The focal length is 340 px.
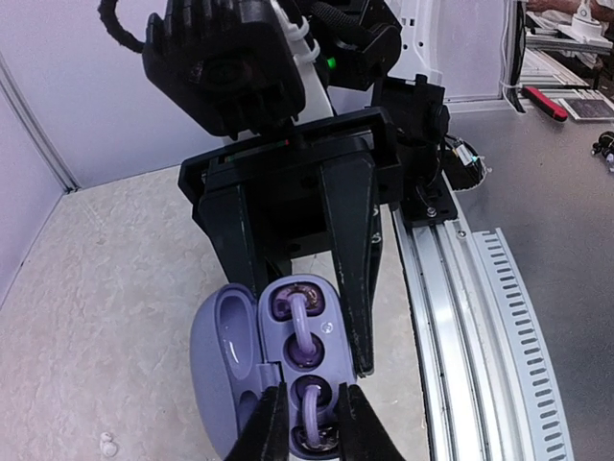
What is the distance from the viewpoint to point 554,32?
0.78 meters

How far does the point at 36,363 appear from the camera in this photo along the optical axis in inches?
14.00

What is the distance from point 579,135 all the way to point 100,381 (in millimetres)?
818

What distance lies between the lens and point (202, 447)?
10.49 inches

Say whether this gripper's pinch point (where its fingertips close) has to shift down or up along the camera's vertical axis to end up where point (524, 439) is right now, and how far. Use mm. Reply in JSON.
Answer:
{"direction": "down", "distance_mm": 128}

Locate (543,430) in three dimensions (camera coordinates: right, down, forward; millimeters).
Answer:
(206, 175, 210)

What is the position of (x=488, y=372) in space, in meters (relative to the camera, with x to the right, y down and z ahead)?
(0.166, 0.129, 0.263)

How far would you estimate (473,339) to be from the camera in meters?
0.29

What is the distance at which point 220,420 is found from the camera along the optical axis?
82 mm

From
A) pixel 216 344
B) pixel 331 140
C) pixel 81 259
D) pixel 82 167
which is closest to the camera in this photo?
pixel 216 344

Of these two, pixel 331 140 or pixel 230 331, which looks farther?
pixel 331 140

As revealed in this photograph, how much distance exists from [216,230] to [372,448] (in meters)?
0.10

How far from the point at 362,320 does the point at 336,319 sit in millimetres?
12

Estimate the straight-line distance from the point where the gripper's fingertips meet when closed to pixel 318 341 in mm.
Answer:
18

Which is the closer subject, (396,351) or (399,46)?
(399,46)

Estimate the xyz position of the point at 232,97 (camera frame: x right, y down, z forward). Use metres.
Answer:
(-0.022, -0.039, 0.091)

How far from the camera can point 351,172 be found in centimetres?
12.3

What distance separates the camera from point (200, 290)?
39.6 centimetres

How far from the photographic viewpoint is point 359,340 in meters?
0.11

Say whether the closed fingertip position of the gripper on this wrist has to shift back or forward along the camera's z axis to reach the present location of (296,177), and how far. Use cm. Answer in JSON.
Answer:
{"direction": "forward", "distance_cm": 4.0}

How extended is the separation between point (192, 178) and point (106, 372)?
1.074 ft

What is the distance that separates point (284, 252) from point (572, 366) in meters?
0.30

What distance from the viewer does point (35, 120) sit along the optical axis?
58.3cm

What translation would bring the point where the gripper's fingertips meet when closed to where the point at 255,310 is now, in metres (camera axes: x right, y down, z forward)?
(-0.018, -0.025, 0.011)

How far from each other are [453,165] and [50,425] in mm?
655

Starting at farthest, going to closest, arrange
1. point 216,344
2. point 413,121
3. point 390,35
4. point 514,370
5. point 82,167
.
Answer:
point 82,167 > point 413,121 > point 514,370 > point 390,35 > point 216,344

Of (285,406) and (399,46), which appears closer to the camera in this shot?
(285,406)
